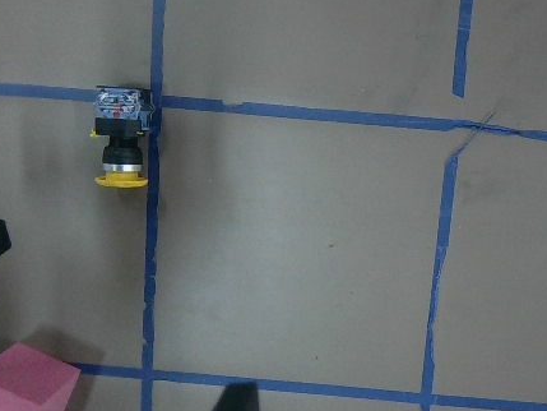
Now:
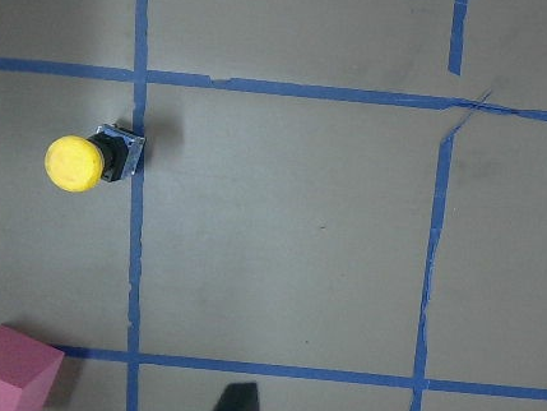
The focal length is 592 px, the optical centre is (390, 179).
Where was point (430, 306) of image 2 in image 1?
[437, 323]
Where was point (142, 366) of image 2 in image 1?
[156, 383]
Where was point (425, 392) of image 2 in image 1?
[433, 407]
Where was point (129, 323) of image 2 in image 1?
[144, 340]
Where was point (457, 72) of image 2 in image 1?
[460, 94]
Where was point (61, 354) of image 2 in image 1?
[78, 371]
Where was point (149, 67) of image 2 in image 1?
[164, 92]
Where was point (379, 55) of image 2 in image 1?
[385, 79]
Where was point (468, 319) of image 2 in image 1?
[474, 335]
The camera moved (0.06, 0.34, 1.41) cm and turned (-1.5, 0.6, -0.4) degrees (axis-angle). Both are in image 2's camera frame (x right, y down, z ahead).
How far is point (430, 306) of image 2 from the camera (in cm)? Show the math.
Same point in image 1: (437, 323)
Lens distortion: small
With the camera's turn undone = (437, 323) rotated by (1.5, -0.6, 0.4) degrees = (430, 307)
Parallax in y = 307 - 306 = 1 px, too small to triangulate
Depth by eye ~ 49.1 cm
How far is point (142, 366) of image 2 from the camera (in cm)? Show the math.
Same point in image 1: (156, 383)
Lens distortion: small
With the camera's turn undone = (156, 383) rotated by (1.5, -0.6, 0.4) degrees = (149, 365)
Parallax in x = 149 - 142 = 7 px, too small to triangulate
Depth by eye ~ 50.2 cm
